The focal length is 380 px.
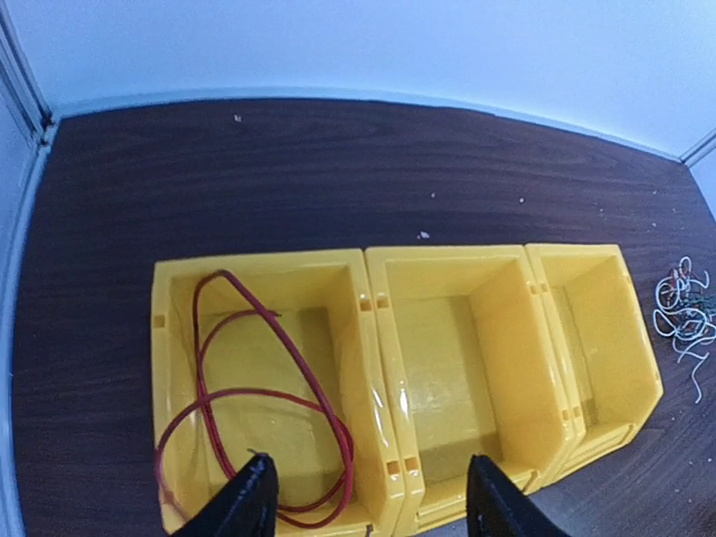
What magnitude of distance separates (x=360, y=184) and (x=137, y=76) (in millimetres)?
276

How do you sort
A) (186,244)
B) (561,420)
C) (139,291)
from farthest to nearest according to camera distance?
(186,244) → (139,291) → (561,420)

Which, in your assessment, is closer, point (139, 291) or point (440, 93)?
point (139, 291)

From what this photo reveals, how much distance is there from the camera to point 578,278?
328 millimetres

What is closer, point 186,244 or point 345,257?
point 345,257

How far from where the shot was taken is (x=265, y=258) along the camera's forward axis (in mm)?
202

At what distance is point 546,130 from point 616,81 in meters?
0.155

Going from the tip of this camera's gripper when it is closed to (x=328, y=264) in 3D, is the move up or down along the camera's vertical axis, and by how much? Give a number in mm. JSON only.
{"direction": "up", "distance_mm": 61}

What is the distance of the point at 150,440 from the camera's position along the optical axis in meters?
0.213

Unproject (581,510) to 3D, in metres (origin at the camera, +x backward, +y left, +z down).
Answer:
(-0.265, -0.197, 0.214)

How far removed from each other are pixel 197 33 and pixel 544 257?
0.376 m

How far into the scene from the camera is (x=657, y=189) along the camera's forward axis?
0.511 metres

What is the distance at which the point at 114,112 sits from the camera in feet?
0.989

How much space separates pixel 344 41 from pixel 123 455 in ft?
1.384

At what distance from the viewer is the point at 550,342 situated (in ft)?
0.753

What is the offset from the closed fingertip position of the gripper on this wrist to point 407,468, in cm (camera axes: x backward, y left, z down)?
(-8.4, -2.0, 4.4)

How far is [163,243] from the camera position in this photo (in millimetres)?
268

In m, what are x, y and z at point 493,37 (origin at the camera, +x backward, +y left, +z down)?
(-0.358, -0.146, -0.280)

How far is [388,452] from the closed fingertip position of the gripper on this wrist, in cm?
9.3

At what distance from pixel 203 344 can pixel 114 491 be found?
12.8 cm

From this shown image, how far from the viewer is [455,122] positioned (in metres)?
0.410

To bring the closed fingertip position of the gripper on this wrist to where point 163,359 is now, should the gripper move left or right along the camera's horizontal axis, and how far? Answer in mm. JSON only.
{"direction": "left", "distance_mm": 103}

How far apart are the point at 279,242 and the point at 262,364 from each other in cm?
9.8

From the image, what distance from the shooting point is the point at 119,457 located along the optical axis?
7.93 inches

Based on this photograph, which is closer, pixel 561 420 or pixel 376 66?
pixel 561 420

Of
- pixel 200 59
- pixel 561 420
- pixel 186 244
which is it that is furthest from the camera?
pixel 200 59

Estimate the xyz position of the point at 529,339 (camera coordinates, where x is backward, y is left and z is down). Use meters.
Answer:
(-0.240, -0.111, 0.041)
